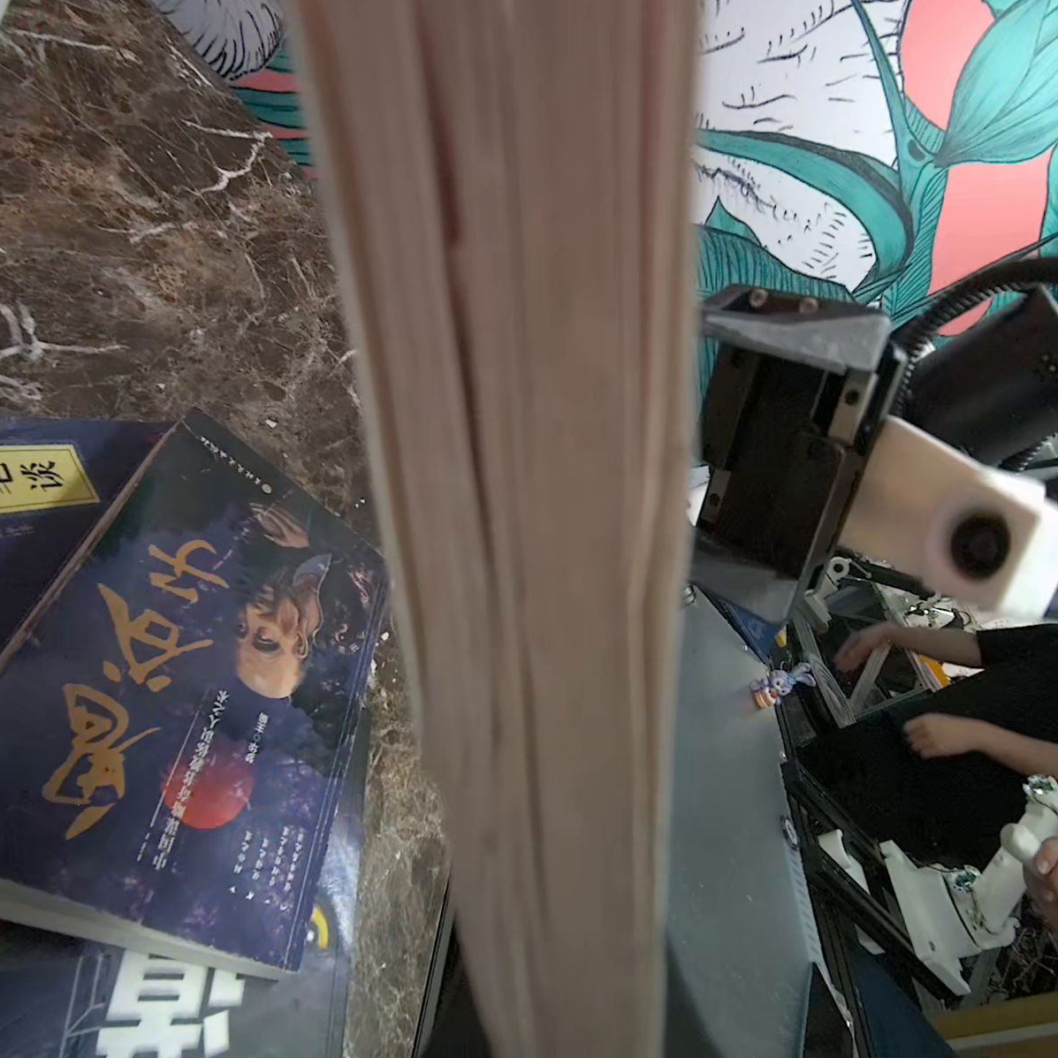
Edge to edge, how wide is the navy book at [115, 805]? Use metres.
0.148 meters

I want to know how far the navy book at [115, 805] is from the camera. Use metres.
0.207 meters

